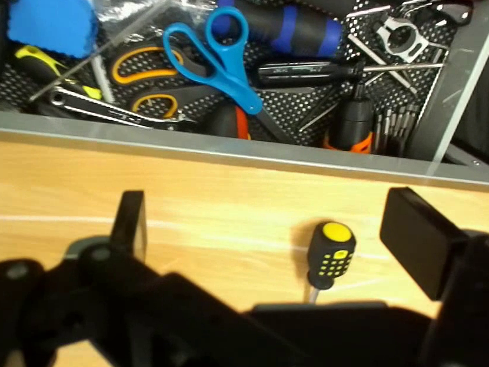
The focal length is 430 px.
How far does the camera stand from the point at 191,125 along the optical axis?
1.656 feet

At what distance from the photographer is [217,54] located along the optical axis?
0.45 meters

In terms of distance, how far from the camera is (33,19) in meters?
0.39

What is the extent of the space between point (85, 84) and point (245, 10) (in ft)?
0.60

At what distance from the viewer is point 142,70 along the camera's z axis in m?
0.47

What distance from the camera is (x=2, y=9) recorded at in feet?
1.25

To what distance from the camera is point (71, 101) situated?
45.0 cm

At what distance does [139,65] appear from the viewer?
461mm

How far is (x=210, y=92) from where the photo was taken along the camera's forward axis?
48.8 centimetres

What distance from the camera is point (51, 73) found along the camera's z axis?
1.405 feet

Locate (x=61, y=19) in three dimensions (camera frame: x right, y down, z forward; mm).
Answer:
(-173, -155, 398)

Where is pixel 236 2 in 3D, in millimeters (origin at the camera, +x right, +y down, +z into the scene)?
(-9, -179, 434)

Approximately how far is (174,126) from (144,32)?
0.11 m

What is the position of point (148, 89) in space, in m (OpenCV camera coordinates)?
(-0.107, -0.104, 0.472)
